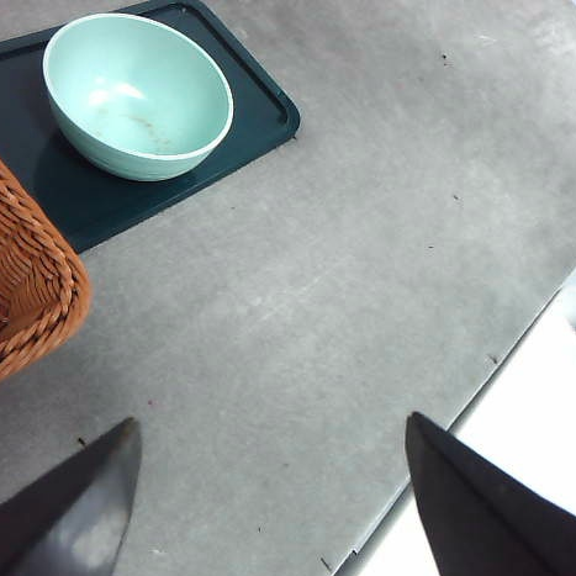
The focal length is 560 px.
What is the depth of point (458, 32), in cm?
66.2
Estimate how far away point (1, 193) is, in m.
0.290
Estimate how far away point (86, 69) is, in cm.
39.4
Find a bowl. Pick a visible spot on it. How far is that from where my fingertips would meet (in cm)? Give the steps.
Where the fingertips would meet: pixel (280, 431), depth ≈ 12.3 cm
Bowl: pixel (137, 93), depth ≈ 42.3 cm
Forward = object depth - fingertip depth = 42.3 - 12.3 = 30.0 cm
Right of the fingertips ≈ -10.5 cm
Down from the fingertips ≈ -18.3 cm
Straight-line distance = √(forward² + right² + down²) = √(30.0² + (-10.5)² + (-18.3)²) = 36.7 cm
